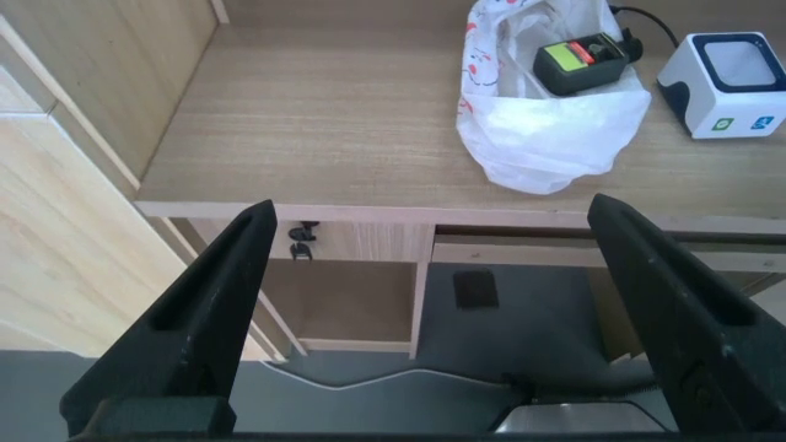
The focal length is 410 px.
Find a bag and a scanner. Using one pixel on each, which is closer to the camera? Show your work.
Bag: pixel (547, 104), depth ≈ 36.8 cm
Scanner: pixel (727, 80), depth ≈ 44.4 cm
Depths: 36.8 < 44.4
Closer to the camera: bag
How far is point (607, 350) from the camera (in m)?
1.041
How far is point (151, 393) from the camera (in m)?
0.070
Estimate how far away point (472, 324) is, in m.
1.090
